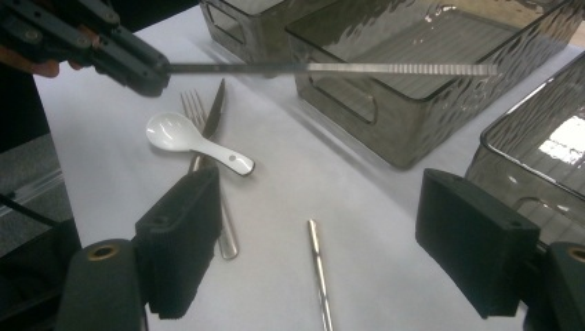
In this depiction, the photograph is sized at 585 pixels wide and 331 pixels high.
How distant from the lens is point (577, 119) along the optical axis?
25.6cm

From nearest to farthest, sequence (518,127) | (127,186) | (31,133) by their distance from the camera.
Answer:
(518,127)
(127,186)
(31,133)

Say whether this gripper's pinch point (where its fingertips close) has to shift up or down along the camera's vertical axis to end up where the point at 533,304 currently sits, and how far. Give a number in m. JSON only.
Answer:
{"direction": "down", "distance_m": 0.024}

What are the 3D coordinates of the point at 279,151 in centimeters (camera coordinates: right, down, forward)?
(-1.2, -1.4, 28.3)

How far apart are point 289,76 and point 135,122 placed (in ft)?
0.60

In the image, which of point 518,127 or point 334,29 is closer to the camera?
point 518,127

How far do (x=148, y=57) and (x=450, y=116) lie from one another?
22.2cm

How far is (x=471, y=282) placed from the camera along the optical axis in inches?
3.03

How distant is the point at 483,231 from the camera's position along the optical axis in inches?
2.83

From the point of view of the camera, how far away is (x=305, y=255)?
0.22 meters

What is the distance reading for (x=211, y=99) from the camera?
1.135 feet

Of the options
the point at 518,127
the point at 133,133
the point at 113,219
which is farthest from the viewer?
the point at 133,133

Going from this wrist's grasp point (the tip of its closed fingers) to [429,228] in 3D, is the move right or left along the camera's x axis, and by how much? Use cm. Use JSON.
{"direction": "right", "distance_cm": 3.4}

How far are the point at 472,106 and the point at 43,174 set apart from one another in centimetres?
154.3

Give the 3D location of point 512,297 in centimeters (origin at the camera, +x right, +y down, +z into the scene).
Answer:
(5.2, 3.1, 7.0)

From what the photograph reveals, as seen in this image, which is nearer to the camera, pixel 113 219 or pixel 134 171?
pixel 113 219

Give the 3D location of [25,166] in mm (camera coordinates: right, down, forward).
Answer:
(-1142, 3, 1275)

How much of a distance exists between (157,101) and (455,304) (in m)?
0.35

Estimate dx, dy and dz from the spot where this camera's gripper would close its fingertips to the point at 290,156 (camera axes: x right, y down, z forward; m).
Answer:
(-0.010, -0.015, 0.165)

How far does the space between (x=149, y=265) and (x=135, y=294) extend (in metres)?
0.01

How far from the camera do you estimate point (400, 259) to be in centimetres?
20.5

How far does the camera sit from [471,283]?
3.03 inches

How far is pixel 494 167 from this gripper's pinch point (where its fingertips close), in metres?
0.12

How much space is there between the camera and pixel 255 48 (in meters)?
0.33

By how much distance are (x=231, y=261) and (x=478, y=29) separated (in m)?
0.38

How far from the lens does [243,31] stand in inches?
12.91
